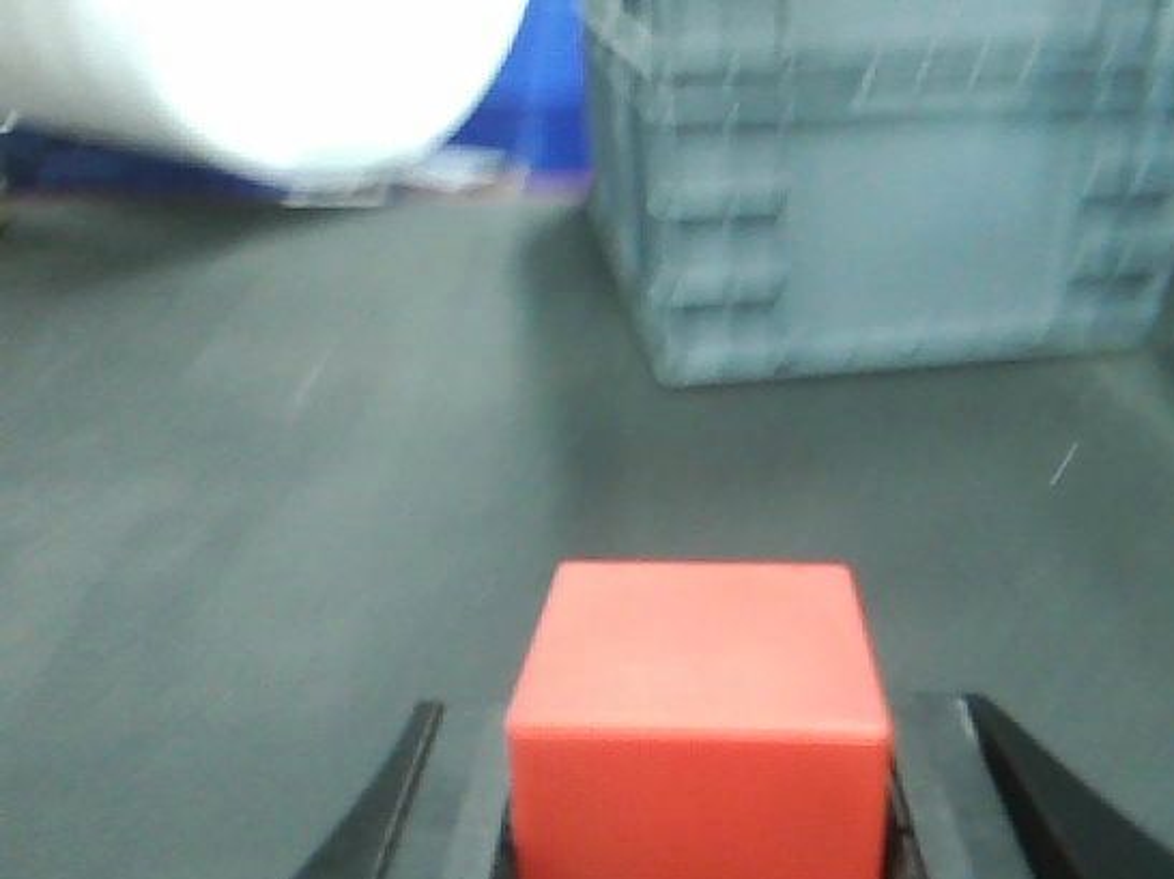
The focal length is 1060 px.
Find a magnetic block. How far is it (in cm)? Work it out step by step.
Position in the image: (699, 731)
Edge pixels: (512, 791), (886, 791)
Size in pixels = 886 − 512 = 374 px
Actual size ≈ 3.2 cm
Depth = focal length × actual size / size in pixels = 1060 × 3.2 / 374 = 9.1 cm
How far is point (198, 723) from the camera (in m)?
0.481
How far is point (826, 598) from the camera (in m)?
0.111
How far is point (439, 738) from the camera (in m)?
0.100
